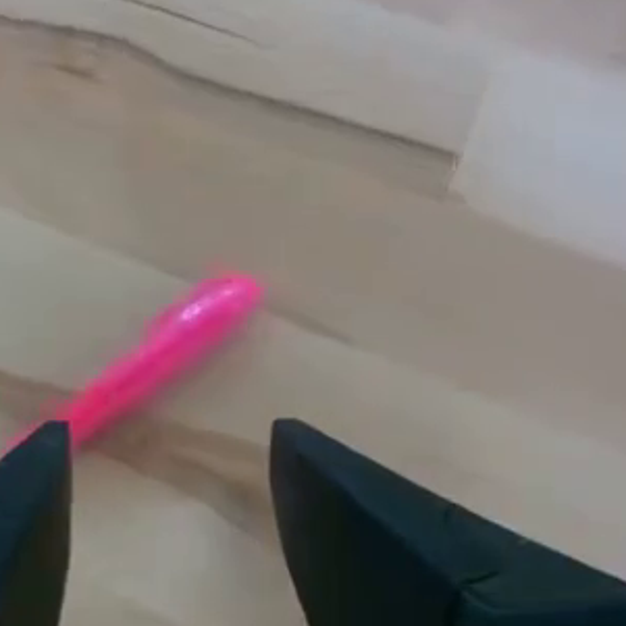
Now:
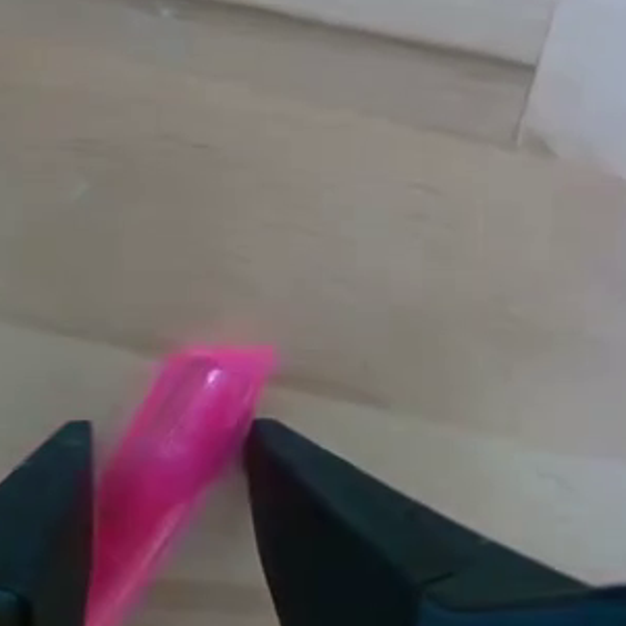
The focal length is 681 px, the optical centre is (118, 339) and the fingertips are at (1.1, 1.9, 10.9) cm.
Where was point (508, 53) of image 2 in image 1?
[441, 145]
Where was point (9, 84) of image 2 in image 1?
[155, 133]
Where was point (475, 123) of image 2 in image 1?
[419, 182]
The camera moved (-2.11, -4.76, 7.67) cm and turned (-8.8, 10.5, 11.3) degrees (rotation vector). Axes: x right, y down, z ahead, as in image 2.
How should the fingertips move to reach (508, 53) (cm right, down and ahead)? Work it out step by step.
Same point in image 1: (441, 145)
Lens distortion: small
Without the rotation = (441, 145) rotated by (8.8, -10.5, -11.3) degrees = (261, -6)
Disparity in x = 261 - 508 = -247 px
Pixels from centre = 261 - 118 = 143 px
Depth = (focal length * move right - pixels from centre * move ahead) / disparity = (681 * (-2.11) - 143 * 7.67) / (-247) = (-1436.91 - 1096.81) / (-247) = -2533.72 / (-247) = 10.3 cm
Right of the camera = (x - centre x) * depth / focal length = (508 - 118) * 10.3 / 681 = 5.9 cm
Down from the camera = (y - centre y) * depth / focal length = (53 - 339) * 10.3 / 681 = -4.3 cm
From the fingertips = (right, down, depth) - fingertips = (5.9, -4.3, 10.3) - (1.1, 1.9, 10.9) = (4.8, -6.2, -0.6) cm
Would closing now pinch that exact spot? no
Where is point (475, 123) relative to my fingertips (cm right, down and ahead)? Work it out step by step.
Same point in image 1: (419, 182)
Lens distortion: small
Without the rotation = (419, 182) rotated by (8.8, -10.5, -11.3) degrees = (246, 35)
Disparity in x = 246 - 475 = -229 px
Pixels from centre = 246 - 118 = 128 px
Depth = (focal length * move right - pixels from centre * move ahead) / disparity = (681 * (-2.11) - 128 * 7.67) / (-229) = (-1436.91 - 981.76) / (-229) = -2418.67 / (-229) = 10.6 cm
Right of the camera = (x - centre x) * depth / focal length = (475 - 118) * 10.6 / 681 = 5.6 cm
Down from the camera = (y - centre y) * depth / focal length = (123 - 339) * 10.6 / 681 = -3.4 cm
From the fingertips = (right, down, depth) - fingertips = (5.6, -3.4, 10.6) - (1.1, 1.9, 10.9) = (4.5, -5.3, -0.3) cm
Would closing now pinch that exact spot? no
